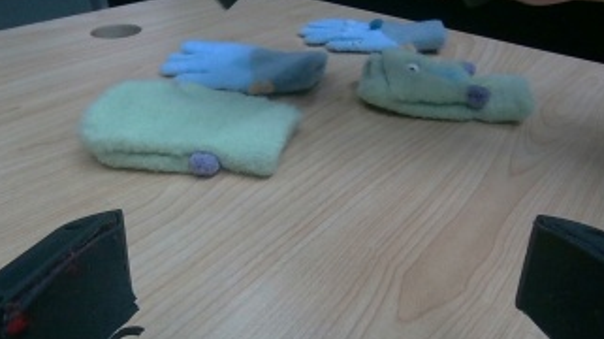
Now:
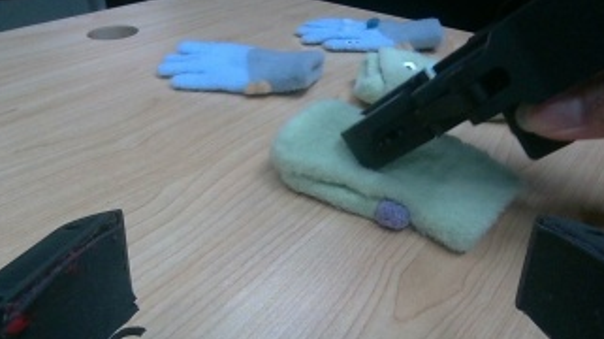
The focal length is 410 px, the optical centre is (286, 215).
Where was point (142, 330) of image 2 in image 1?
[140, 330]
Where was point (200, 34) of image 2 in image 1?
[203, 34]
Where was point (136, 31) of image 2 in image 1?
[139, 29]
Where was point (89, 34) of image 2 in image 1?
[92, 33]
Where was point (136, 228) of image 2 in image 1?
[138, 227]
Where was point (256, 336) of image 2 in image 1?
[260, 335]
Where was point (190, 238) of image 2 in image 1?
[194, 237]
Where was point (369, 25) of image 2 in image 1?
[372, 26]
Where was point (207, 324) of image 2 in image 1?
[211, 323]
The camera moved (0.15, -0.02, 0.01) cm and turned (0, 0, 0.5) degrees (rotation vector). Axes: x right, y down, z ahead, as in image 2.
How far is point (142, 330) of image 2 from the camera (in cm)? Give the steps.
Same point in image 1: (140, 330)
Lens distortion: small
With the camera's turn undone = (140, 330) rotated by (0, 0, -0.5) degrees = (141, 331)
Parallax in x = 141 − 142 = -1 px, too small to triangulate
Depth ≈ 14.6 cm
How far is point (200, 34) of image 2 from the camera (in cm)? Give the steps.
Same point in image 1: (203, 34)
Lens distortion: small
With the camera's turn undone = (203, 34) rotated by (0, 0, -0.5) degrees = (201, 35)
Parallax in x = 201 − 200 = 1 px, too small to triangulate
Depth ≈ 41.0 cm
